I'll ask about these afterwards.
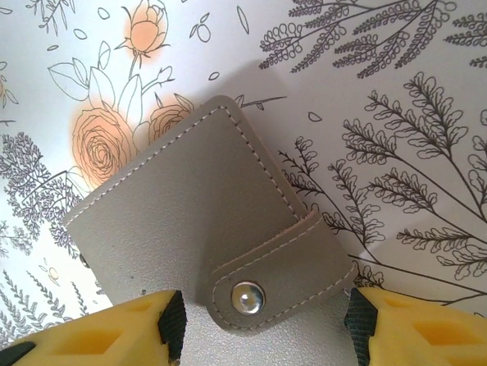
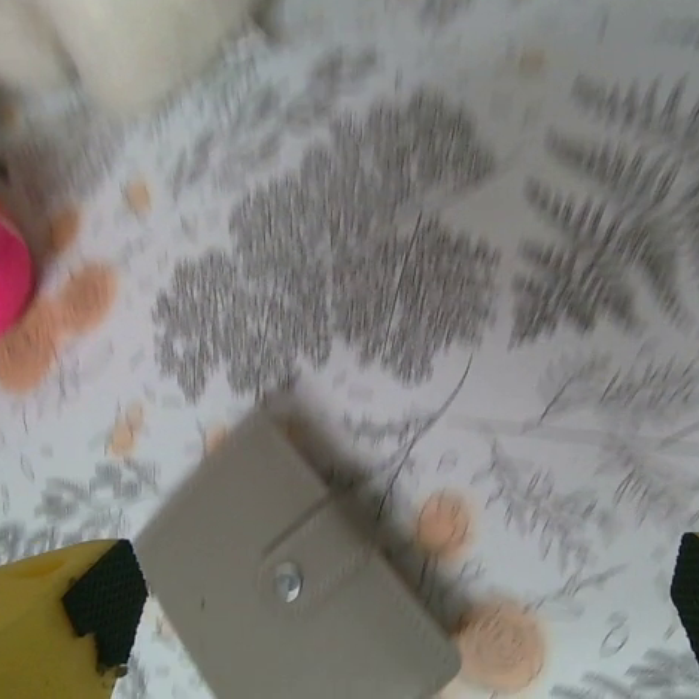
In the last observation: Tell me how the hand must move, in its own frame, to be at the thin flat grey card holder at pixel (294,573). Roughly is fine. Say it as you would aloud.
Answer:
Left by one inch; down by three inches; forward by three inches
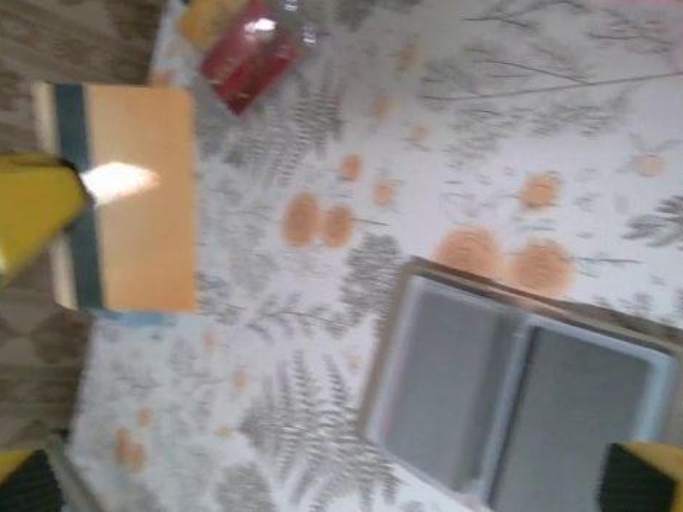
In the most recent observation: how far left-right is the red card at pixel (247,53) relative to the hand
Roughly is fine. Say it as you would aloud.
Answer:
Left by two inches
